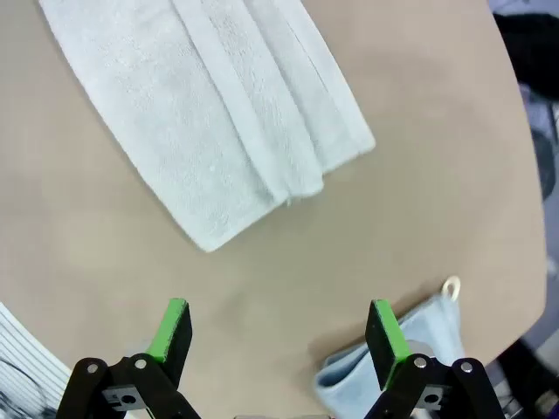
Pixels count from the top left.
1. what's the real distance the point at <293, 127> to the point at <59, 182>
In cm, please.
The point at <293, 127> and the point at <59, 182> are 19.6 cm apart.
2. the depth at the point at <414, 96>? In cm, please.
Along the camera's viewing axis, the point at <414, 96> is 23.2 cm out.
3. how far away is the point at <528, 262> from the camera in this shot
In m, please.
Relative to the camera, the point at <528, 262> sits at a depth of 0.330 m.
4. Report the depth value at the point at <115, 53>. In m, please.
The point at <115, 53> is at a depth of 0.189 m.
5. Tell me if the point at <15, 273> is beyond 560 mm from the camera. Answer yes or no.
No.
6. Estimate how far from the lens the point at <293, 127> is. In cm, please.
The z-distance from the camera to the point at <293, 127> is 22.9 cm.
